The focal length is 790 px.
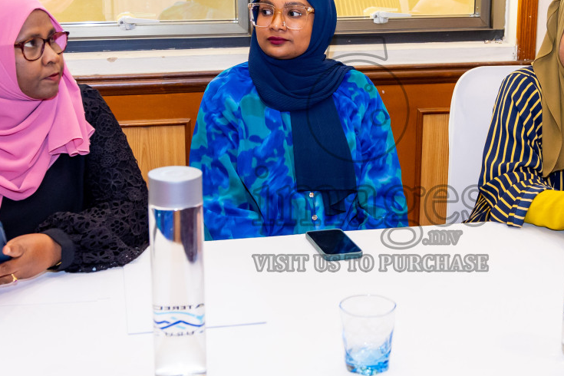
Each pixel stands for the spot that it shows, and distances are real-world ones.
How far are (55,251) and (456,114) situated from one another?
39.8 inches

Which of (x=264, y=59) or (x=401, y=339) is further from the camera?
(x=264, y=59)

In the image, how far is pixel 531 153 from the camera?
1.72 metres

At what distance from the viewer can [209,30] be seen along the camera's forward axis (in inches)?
110

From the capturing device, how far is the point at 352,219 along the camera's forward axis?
6.25 feet

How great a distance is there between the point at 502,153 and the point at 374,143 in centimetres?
36

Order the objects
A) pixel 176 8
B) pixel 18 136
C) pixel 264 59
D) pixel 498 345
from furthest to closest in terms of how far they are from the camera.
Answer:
pixel 176 8, pixel 264 59, pixel 18 136, pixel 498 345

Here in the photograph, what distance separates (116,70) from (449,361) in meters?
1.96

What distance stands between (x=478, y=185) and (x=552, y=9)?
0.47m

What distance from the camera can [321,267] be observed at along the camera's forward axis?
1391mm

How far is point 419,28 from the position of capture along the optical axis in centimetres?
288

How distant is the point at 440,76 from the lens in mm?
2819

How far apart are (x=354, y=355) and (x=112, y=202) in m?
0.78

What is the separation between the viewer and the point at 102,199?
170 cm

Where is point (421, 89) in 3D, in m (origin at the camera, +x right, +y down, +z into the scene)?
(0.51, -0.36, 2.85)

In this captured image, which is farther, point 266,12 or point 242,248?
point 266,12

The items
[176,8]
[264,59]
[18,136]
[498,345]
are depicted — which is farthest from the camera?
[176,8]

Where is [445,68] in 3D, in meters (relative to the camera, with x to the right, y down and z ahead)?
(0.60, -0.44, 2.83)

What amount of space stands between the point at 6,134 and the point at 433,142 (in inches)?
66.0

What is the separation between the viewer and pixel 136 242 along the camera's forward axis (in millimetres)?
1502

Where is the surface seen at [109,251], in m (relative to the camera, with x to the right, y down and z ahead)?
(-0.30, 0.11, 1.42)

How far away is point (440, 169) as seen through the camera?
9.65ft

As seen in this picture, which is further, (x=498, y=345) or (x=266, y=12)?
(x=266, y=12)
